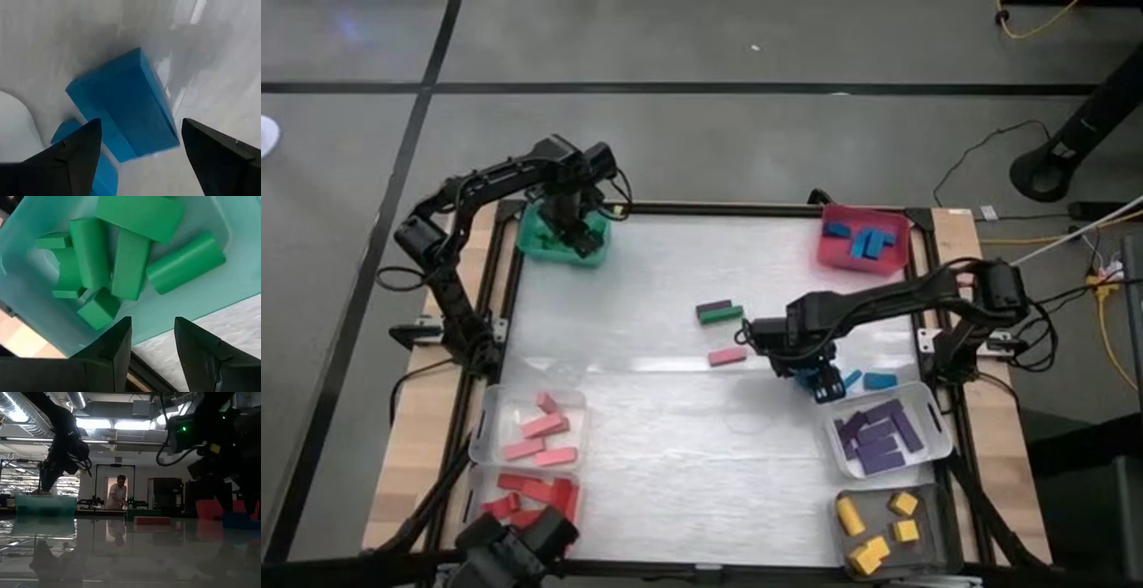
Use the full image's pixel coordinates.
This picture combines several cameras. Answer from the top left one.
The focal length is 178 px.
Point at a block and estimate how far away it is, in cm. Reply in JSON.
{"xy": [123, 106], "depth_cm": 10.8}
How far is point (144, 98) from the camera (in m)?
0.10
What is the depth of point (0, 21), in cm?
11.1
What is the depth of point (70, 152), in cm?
6.6
